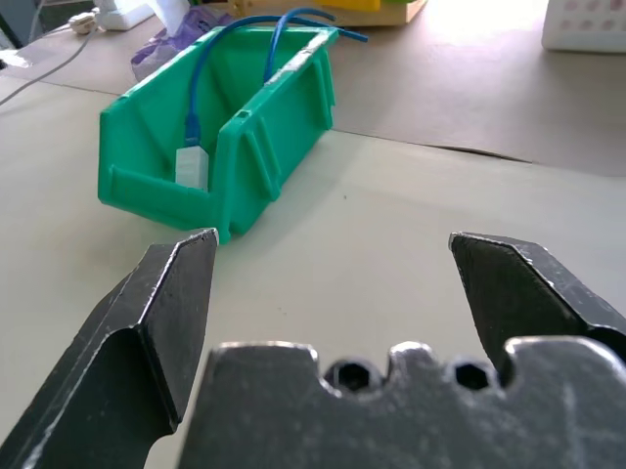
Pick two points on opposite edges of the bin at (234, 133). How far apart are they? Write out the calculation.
Physical size ≈ 16.2 cm
Opposite edges: (99, 129), (318, 136)
Apparent size = √((318 - 99)² + (136 - 129)²) = 219 px
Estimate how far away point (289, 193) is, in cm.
29.3
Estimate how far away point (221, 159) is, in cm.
22.6
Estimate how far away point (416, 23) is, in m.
0.45
